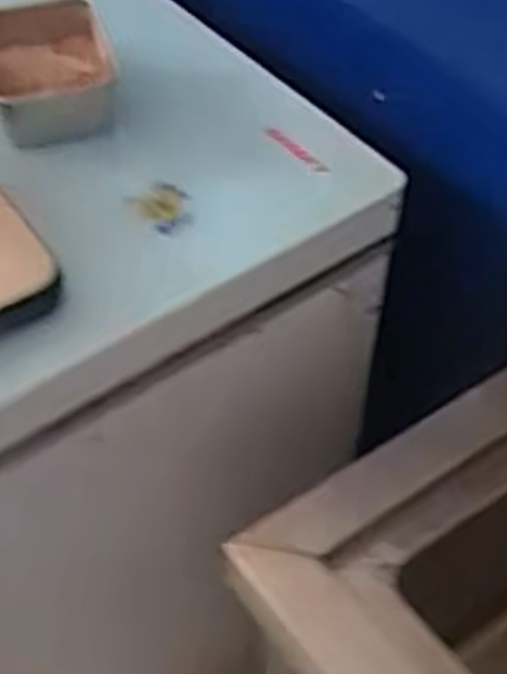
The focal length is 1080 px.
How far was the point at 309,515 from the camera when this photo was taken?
72.2 cm

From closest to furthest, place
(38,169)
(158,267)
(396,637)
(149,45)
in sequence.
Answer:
(396,637)
(158,267)
(38,169)
(149,45)

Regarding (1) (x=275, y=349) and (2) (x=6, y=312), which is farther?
(1) (x=275, y=349)

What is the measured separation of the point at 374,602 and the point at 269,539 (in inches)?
3.12

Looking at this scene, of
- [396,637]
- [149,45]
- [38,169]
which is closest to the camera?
[396,637]

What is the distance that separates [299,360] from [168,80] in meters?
0.270

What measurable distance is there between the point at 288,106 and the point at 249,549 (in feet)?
1.240

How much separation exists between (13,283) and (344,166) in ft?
0.904

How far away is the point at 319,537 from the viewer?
2.357 ft

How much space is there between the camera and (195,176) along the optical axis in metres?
0.841

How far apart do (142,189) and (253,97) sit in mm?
143

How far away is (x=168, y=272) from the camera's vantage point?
780 millimetres

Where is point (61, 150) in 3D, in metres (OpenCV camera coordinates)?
(-0.156, -0.151, 0.868)

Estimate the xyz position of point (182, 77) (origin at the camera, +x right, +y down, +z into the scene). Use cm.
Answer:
(-6.2, -22.5, 93.9)

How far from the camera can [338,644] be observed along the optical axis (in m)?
0.681

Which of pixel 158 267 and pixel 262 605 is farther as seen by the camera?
pixel 158 267

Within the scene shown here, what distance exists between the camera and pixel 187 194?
0.828 meters

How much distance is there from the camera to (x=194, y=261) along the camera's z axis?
0.779 m

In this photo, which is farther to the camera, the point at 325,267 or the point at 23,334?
the point at 325,267

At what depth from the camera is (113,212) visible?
81.6 cm

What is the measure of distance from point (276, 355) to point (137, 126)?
226 millimetres

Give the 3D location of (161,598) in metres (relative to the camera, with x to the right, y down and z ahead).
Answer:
(-0.076, 0.216, 0.880)

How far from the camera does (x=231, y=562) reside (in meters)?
0.706
